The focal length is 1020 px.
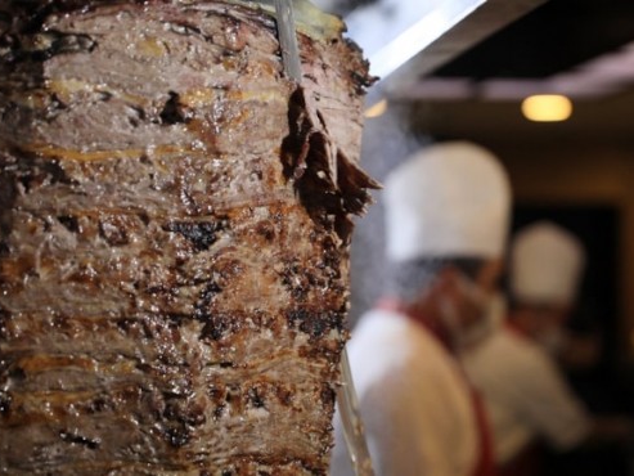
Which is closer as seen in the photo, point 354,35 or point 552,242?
point 354,35

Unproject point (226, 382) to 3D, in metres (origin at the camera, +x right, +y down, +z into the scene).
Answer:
(-0.09, 0.14, 0.98)

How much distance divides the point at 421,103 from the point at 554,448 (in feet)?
6.61

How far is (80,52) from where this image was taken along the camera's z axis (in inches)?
36.3

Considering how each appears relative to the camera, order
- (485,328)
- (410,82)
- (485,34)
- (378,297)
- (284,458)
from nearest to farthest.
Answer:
(284,458)
(485,34)
(410,82)
(378,297)
(485,328)

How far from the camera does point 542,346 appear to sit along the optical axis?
6961 millimetres

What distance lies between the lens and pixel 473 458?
132 inches

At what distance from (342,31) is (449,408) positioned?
87.7 inches

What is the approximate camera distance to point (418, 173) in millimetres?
3682

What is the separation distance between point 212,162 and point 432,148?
2.92m

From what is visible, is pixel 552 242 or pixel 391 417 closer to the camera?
pixel 391 417

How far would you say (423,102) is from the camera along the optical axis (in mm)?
5489

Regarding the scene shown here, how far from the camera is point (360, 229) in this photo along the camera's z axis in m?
2.98

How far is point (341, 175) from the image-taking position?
1071 millimetres

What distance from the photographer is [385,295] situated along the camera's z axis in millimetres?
3596

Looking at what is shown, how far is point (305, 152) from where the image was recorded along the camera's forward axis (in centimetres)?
101

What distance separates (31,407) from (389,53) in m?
0.65

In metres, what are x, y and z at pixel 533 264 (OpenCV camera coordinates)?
(1.43, 0.18, 6.78)

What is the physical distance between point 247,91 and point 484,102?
7.04 m

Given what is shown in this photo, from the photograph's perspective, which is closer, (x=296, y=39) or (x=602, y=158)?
(x=296, y=39)

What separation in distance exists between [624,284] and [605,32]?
28.8ft

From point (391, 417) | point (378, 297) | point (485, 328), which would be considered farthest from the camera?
point (485, 328)

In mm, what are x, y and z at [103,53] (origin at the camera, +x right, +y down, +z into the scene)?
(-195, -169, 929)
